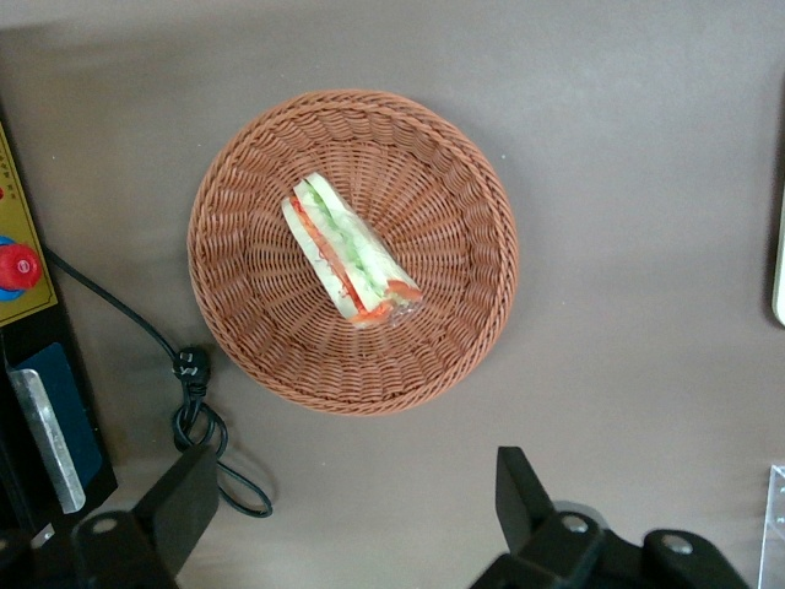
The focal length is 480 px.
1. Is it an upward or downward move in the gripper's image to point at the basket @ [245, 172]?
Up
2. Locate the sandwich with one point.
[350, 266]
